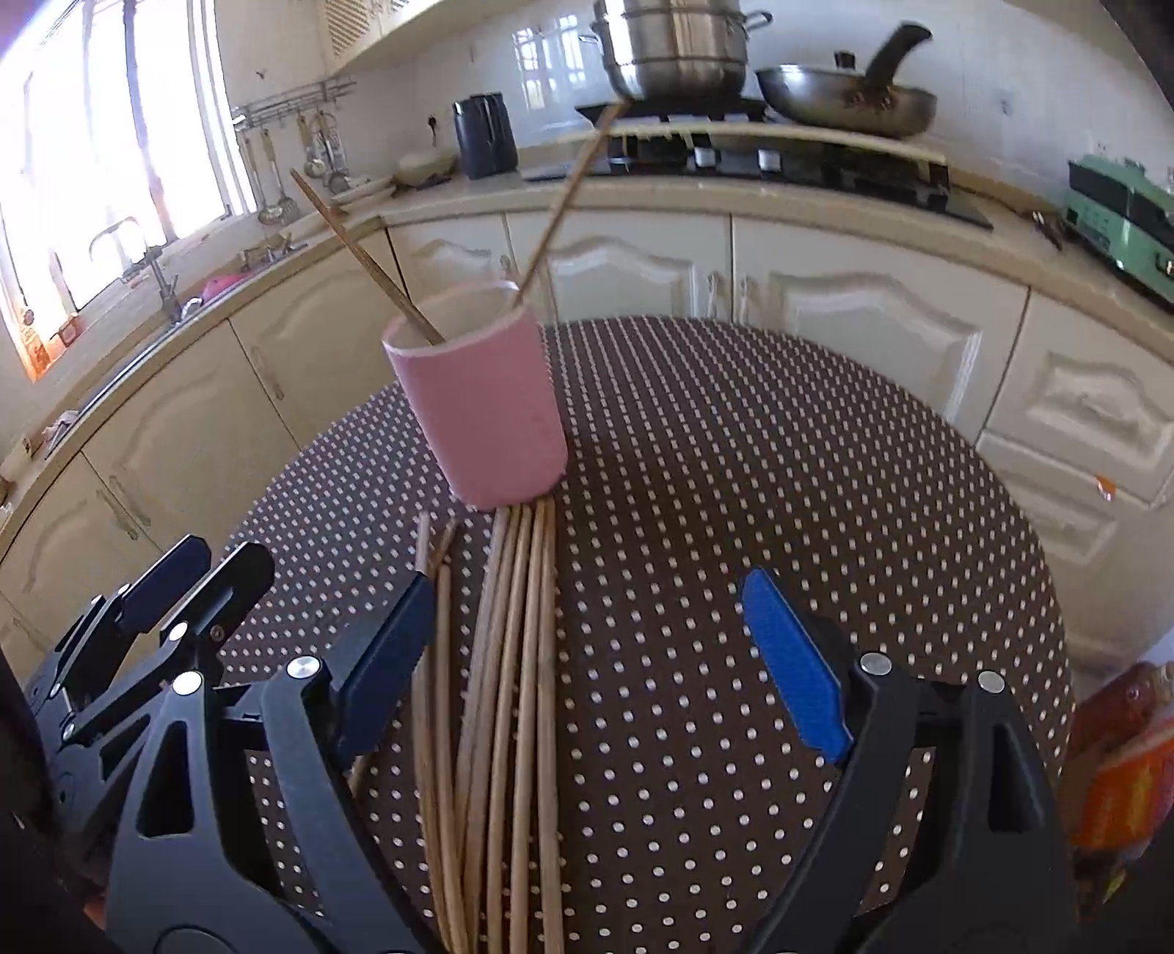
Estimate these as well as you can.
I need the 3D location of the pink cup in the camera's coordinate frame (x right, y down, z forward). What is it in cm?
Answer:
-5.4, -2.9, 21.4
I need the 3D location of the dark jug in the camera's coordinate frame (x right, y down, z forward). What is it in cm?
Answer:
-26.1, -81.2, 87.3
